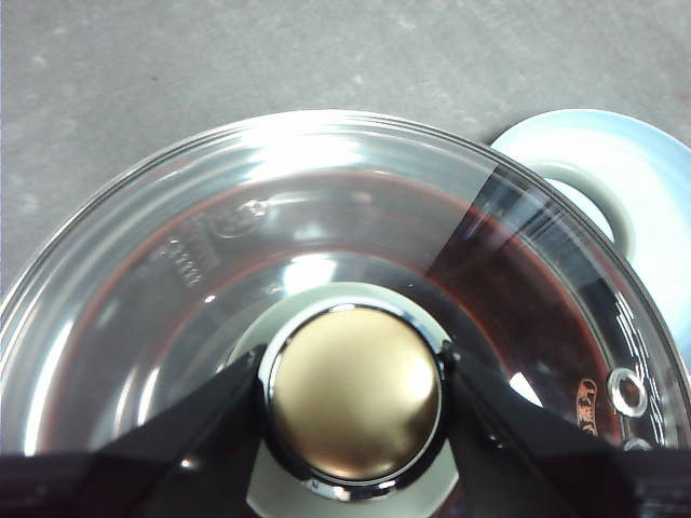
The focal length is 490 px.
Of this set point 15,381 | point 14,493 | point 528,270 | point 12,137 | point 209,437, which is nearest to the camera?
point 14,493

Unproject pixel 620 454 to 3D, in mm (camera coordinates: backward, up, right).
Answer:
(-61, -24, 33)

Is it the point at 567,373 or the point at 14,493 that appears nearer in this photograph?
the point at 14,493

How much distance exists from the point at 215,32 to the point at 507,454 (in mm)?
401

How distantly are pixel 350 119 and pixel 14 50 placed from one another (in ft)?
1.09

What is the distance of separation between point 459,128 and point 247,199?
23.0 centimetres

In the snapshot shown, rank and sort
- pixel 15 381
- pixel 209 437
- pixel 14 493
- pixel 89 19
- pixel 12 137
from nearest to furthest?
1. pixel 14 493
2. pixel 209 437
3. pixel 15 381
4. pixel 12 137
5. pixel 89 19

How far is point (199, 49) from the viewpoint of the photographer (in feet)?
1.28

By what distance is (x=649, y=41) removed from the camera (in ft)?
1.41

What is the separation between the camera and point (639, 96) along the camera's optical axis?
0.41m

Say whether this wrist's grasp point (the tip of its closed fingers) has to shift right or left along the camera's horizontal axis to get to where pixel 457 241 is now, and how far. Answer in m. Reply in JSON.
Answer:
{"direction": "right", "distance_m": 0.045}

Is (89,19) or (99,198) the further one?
(89,19)

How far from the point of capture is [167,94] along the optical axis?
37.1cm

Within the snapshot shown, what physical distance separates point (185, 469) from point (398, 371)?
0.05 metres

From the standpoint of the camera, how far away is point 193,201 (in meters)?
0.20

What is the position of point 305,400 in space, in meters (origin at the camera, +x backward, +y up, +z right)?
(-0.108, -0.031, -0.011)

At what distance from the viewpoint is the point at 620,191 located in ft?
1.21

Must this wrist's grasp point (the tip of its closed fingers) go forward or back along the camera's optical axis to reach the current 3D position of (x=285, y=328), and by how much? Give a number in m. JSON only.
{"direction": "back", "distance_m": 0.019}

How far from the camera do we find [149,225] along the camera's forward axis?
0.632 feet

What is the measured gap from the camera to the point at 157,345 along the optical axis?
0.21 m

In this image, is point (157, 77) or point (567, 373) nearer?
point (567, 373)

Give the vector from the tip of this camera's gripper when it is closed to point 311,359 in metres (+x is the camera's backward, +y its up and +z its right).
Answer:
(0.022, 0.004, -0.009)

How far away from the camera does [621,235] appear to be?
35.6cm

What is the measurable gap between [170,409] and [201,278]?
0.12 metres

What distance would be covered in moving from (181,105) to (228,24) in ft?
0.29

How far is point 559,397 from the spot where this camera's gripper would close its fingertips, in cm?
10.1

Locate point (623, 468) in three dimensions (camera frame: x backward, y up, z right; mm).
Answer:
(-60, -25, 33)
